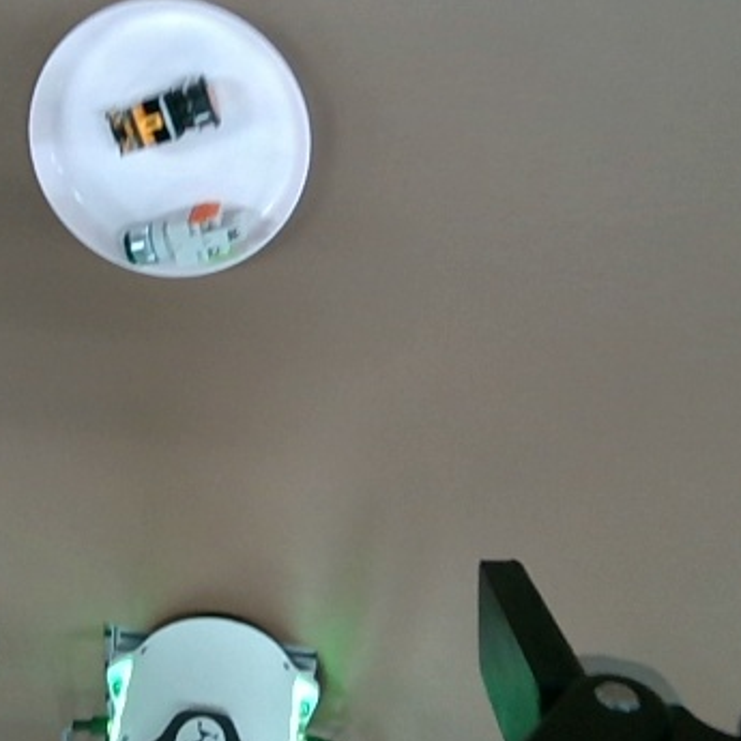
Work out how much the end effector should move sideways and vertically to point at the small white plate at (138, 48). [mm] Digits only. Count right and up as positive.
-81, 161
